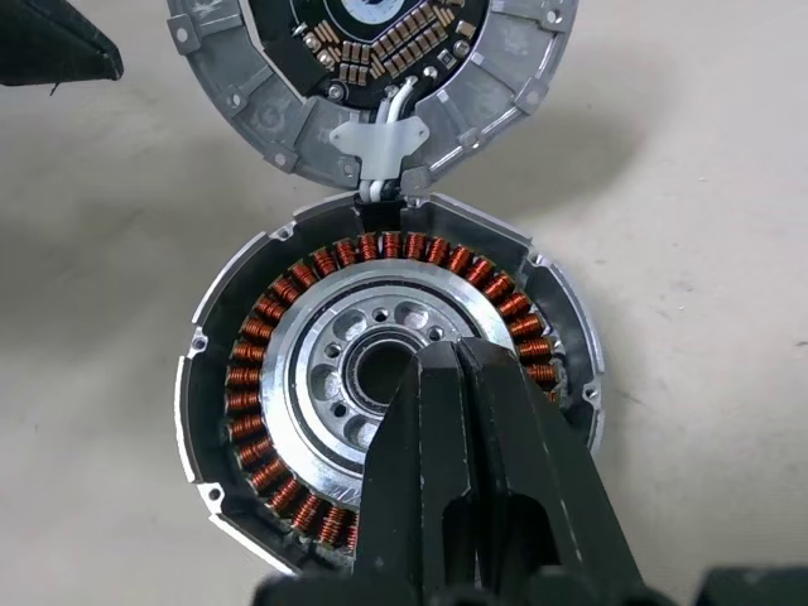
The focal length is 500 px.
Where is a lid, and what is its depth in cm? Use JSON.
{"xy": [369, 91], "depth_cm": 13.1}
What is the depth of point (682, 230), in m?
0.162
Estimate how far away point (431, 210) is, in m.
0.138
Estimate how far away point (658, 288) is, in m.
0.155
